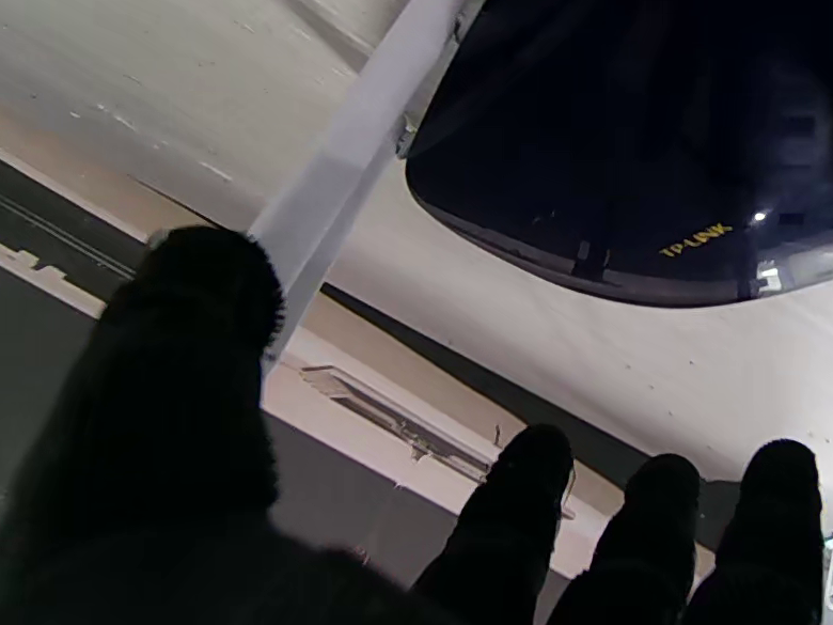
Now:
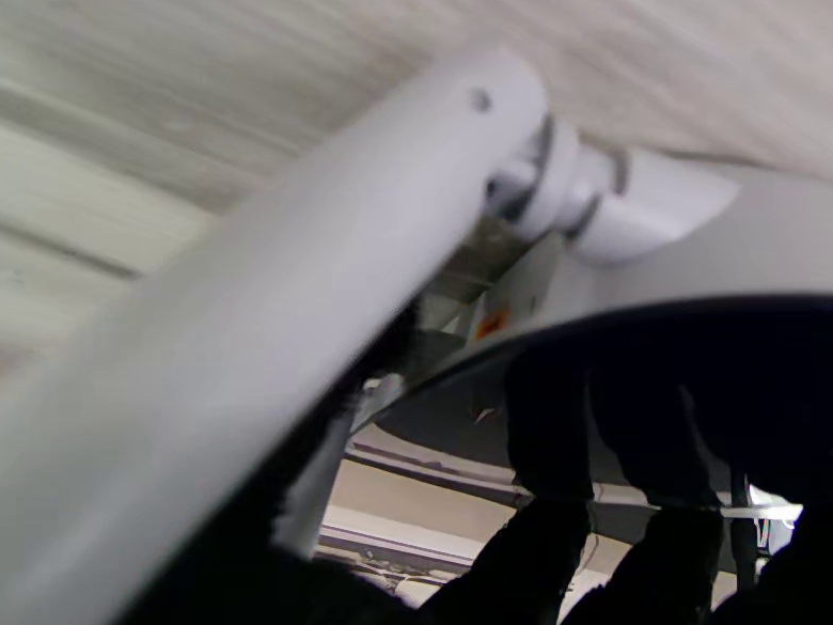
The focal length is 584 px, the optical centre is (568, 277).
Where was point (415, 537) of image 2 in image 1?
[439, 422]
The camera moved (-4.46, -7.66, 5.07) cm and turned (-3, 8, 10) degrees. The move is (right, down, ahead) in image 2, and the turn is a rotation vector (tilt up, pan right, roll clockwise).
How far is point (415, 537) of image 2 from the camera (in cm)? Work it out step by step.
Match in image 1: (439, 422)
Lens distortion: small
Corrected for the turn = (439, 422) rotated by (3, -8, -10) degrees = (379, 423)
Parallax in y = 423 - 537 = -114 px
Pixels from centre = 423 - 277 = 146 px
Depth = (focal length × move down - pixels from centre × move ahead) / parallax = (584 × (-7.66) - 146 × 5.07) / (-114) = (-4473.44 - 740.22) / (-114) = -5213.66 / (-114) = 45.7 cm
